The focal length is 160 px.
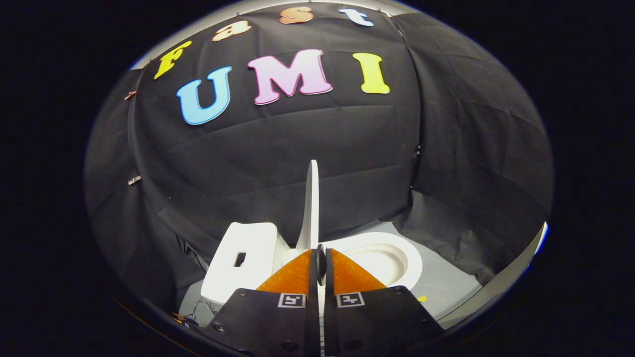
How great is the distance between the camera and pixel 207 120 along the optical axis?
0.597 m

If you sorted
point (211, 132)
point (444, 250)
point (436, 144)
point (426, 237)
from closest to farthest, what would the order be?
point (211, 132), point (436, 144), point (444, 250), point (426, 237)

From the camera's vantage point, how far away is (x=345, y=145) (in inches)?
31.66

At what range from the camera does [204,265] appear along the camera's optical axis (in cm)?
96.0

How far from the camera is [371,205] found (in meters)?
1.056

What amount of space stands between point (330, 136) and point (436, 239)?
3.884ft

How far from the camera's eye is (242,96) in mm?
587

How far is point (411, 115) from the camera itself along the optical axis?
0.774 metres

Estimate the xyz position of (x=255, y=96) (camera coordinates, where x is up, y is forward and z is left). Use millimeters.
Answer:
(458, 601, 315)

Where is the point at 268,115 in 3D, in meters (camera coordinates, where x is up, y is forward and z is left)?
(0.352, 0.663, 0.251)

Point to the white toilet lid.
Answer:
(311,208)

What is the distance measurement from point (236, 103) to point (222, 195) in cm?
59.4

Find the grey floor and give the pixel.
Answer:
(447, 282)

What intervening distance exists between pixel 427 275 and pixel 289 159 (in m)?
1.314

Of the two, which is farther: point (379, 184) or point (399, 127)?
point (379, 184)

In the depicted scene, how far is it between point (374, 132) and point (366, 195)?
1.483ft

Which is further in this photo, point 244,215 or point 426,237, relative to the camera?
point 426,237

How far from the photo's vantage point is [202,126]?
0.603 meters

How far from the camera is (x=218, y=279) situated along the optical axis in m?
0.276
